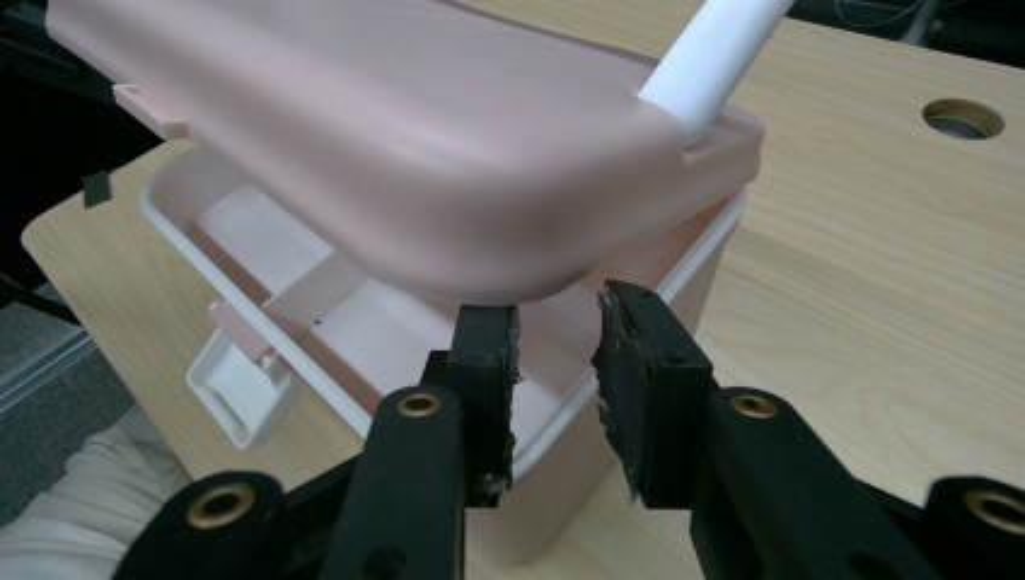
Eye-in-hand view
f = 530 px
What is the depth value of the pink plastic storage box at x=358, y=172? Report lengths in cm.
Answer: 10.8 cm
